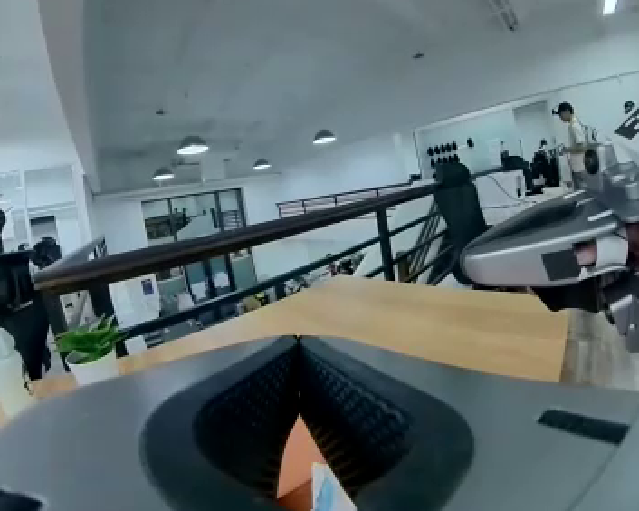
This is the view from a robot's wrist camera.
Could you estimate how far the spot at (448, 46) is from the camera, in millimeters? about 4121 mm
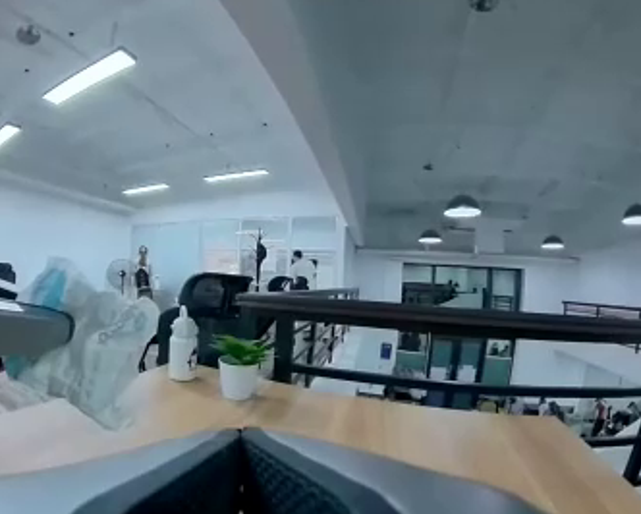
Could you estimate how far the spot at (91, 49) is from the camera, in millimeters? about 2380 mm
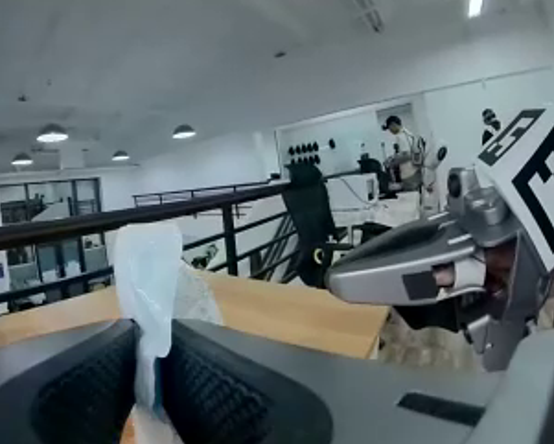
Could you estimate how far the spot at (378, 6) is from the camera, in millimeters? about 4065 mm
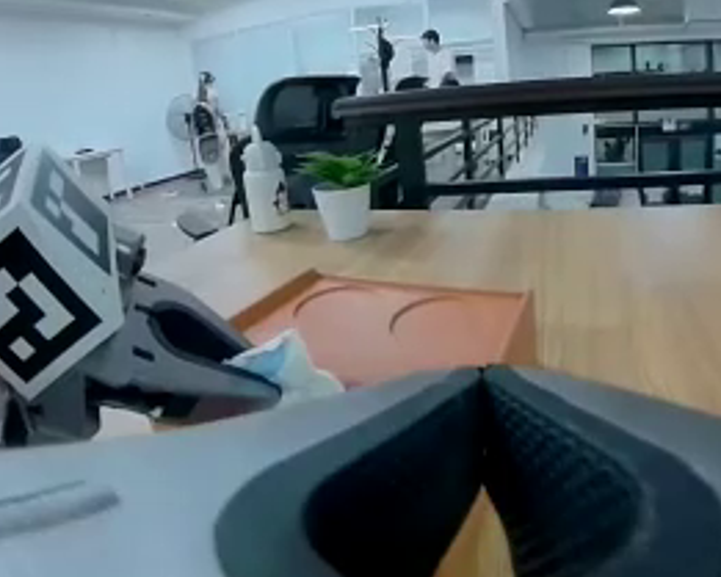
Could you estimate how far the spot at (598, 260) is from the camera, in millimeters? about 545 mm
